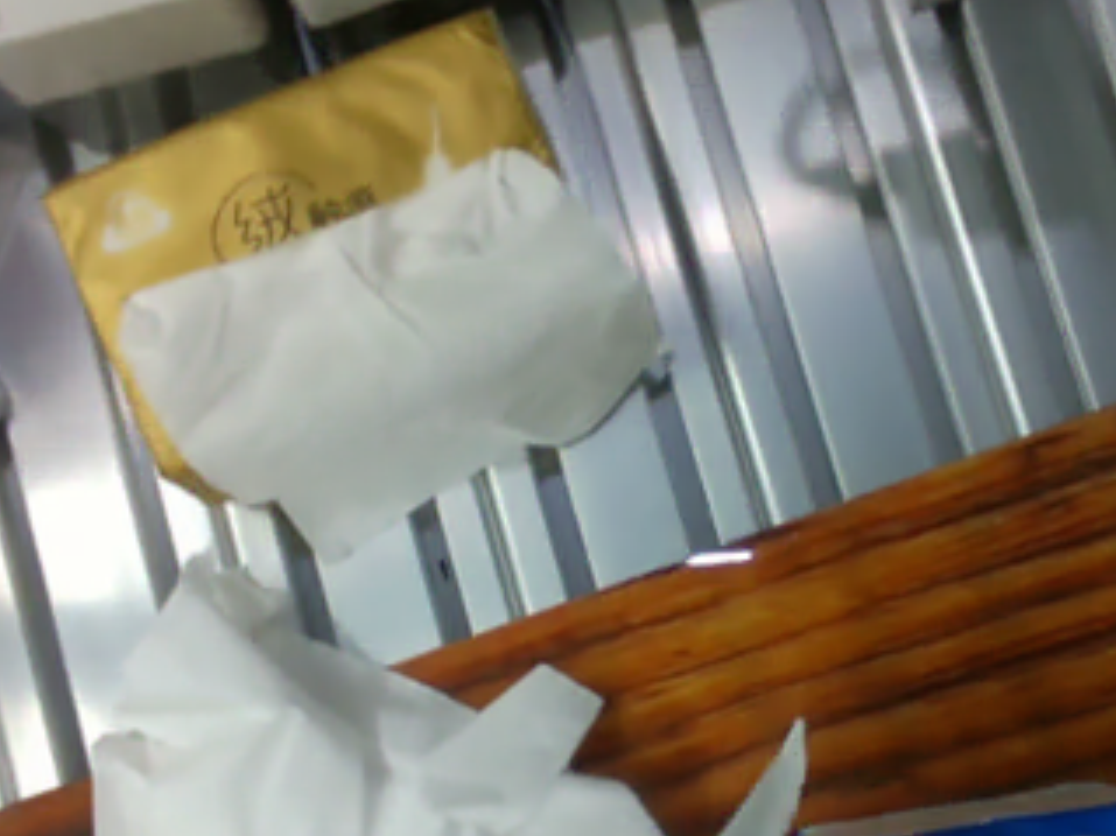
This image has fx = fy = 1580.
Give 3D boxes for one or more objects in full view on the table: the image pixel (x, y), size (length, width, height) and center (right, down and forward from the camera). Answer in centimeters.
crumpled white tissue: [348, 376]; [13.2, 7.2, 6.3]; [-4.2, -1.6, 45.7] cm

